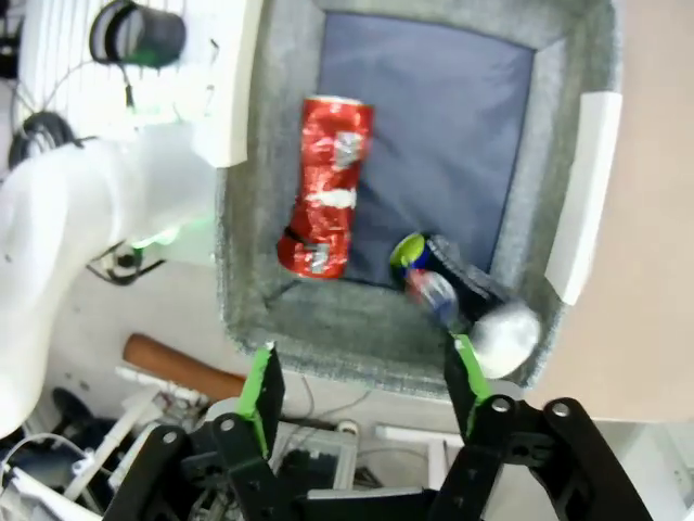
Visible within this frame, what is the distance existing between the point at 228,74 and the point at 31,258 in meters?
0.192

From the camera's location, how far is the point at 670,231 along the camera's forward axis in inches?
11.08

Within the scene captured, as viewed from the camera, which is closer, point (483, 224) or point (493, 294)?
point (493, 294)

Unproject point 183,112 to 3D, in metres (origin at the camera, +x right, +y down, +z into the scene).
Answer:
(-0.204, -0.193, 0.438)

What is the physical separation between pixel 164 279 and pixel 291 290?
1.142 metres

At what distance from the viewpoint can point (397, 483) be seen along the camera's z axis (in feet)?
5.345

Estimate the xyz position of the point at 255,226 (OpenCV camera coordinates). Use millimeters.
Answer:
(-70, -32, 296)

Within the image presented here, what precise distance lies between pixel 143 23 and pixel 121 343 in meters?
1.434

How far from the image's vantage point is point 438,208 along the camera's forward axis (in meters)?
0.303

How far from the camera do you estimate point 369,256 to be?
0.324 metres

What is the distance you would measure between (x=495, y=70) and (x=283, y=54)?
0.516 feet

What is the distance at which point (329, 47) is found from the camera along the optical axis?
26.8 centimetres

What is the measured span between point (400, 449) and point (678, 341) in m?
1.411

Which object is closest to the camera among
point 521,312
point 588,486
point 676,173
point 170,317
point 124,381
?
point 588,486

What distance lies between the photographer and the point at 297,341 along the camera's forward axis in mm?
293

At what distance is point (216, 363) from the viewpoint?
139.4 cm

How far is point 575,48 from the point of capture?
208mm

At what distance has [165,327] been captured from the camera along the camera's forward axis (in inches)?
54.09

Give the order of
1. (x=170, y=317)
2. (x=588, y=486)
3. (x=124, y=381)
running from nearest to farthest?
(x=588, y=486) → (x=170, y=317) → (x=124, y=381)

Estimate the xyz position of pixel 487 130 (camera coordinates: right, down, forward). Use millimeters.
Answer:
(106, -104, 275)

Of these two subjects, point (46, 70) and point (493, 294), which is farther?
point (46, 70)

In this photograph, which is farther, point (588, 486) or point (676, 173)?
point (676, 173)

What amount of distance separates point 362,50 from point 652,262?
32.0 centimetres
